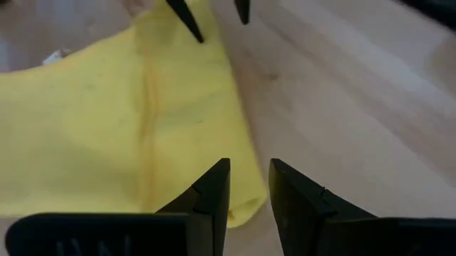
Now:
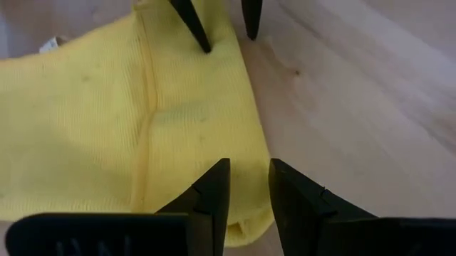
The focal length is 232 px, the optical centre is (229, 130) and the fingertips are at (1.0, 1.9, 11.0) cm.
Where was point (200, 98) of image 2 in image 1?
[196, 102]
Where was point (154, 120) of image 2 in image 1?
[156, 123]
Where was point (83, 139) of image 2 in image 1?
[90, 145]
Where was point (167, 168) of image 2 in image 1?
[170, 168]
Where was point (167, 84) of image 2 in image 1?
[166, 90]
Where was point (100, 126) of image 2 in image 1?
[106, 133]
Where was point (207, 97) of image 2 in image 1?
[202, 100]
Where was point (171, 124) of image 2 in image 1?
[171, 127]
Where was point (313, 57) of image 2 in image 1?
[290, 63]
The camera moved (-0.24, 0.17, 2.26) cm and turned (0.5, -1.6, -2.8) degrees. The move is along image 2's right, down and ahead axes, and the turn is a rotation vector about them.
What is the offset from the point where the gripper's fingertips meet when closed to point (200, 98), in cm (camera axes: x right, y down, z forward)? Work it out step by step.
In image 1: (196, 102)
Lens distortion: small
With the camera's turn undone = (196, 102) rotated by (-0.5, 1.6, 2.8) degrees = (204, 103)
Disparity in y = 103 - 98 = 5 px, too small to triangulate
Depth: about 15.1 cm
Right of the camera = (x - centre x) * depth / focal length = (200 - 229) * 15.1 / 232 = -1.9 cm
Down from the camera = (y - centre y) * depth / focal length = (98 - 130) * 15.1 / 232 = -2.1 cm
Offset = (right, down, depth) - fingertips = (-1.9, -2.1, 15.1) - (1.0, 1.9, 11.0) = (-2.9, -4.0, 4.1) cm
Would the fingertips close on that exact spot? no
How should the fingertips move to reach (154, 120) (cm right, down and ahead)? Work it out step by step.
In image 1: (156, 123)
Lens distortion: small
With the camera's turn undone = (156, 123) rotated by (-0.5, 1.6, 2.8) degrees = (163, 122)
Disparity in x = 163 - 154 = 9 px, too small to triangulate
Depth: about 15.1 cm
Right of the camera = (x - centre x) * depth / focal length = (154 - 229) * 15.1 / 232 = -4.9 cm
Down from the camera = (y - centre y) * depth / focal length = (120 - 130) * 15.1 / 232 = -0.7 cm
Offset = (right, down, depth) - fingertips = (-4.9, -0.7, 15.1) - (1.0, 1.9, 11.0) = (-5.9, -2.6, 4.1) cm
Would the fingertips close on that exact spot? no
